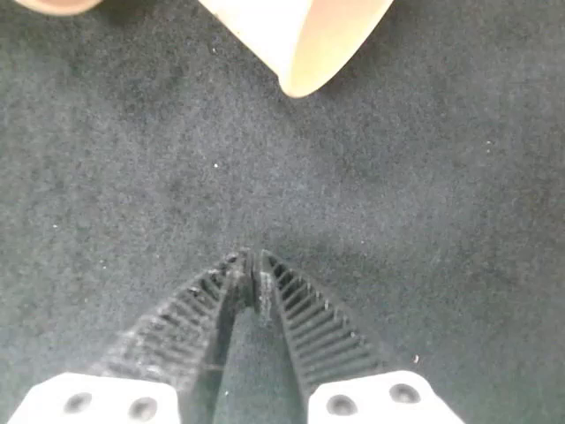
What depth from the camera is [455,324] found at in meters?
0.146

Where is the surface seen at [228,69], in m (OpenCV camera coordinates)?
(-0.018, -0.051, 0.148)

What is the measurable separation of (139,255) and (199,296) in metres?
0.048

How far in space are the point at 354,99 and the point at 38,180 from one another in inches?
4.67

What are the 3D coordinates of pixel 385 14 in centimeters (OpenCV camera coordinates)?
(4.0, -7.2, 15.0)

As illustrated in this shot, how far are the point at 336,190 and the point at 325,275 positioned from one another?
31mm

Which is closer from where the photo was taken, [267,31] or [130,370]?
[130,370]

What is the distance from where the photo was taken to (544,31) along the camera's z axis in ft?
0.479

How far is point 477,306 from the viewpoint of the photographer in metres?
0.148

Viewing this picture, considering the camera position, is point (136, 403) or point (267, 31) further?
point (267, 31)

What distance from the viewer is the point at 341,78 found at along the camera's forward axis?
0.491 feet

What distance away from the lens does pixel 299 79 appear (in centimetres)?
13.5

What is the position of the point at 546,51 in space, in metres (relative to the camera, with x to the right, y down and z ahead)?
(0.098, -0.057, 0.145)

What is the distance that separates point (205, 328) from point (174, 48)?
0.104 m

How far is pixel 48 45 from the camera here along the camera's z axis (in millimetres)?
148

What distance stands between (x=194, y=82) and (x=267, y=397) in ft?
0.370

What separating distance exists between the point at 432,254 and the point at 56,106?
0.483 ft

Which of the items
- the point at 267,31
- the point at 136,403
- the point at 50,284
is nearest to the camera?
the point at 136,403

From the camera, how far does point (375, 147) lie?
0.489ft

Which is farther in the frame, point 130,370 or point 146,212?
point 146,212

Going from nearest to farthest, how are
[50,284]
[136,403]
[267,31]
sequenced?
[136,403] < [267,31] < [50,284]

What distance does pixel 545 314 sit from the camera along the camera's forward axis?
14.7 centimetres

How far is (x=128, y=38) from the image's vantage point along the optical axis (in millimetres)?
148
